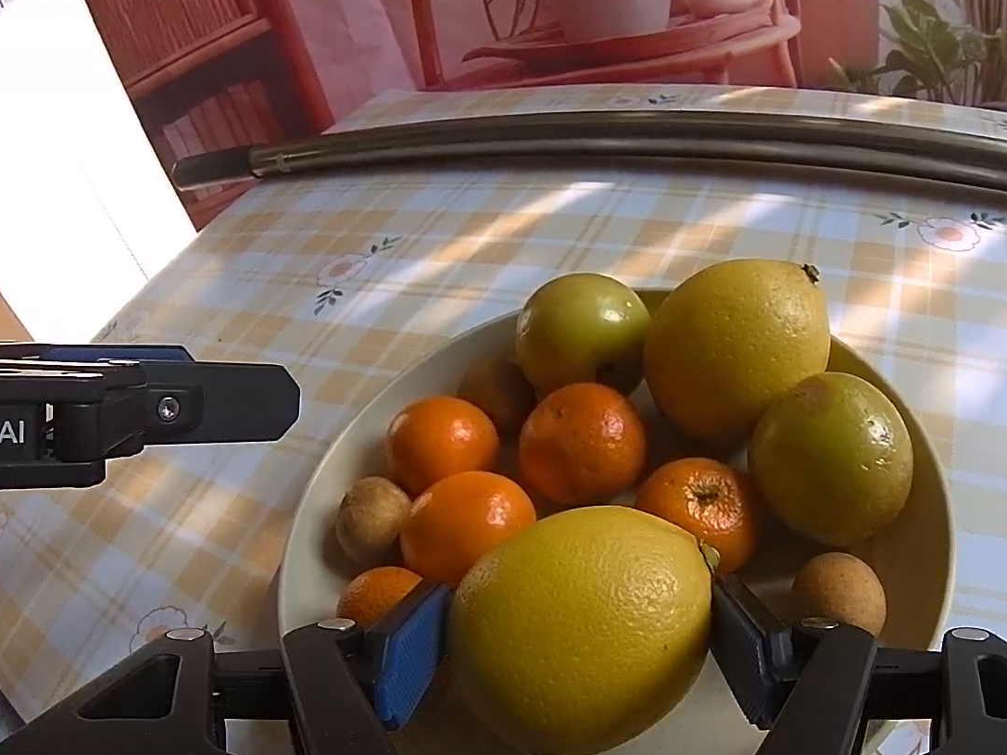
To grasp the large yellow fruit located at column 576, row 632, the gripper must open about 5.1 cm.
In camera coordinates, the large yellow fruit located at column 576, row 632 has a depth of 11.0 cm.
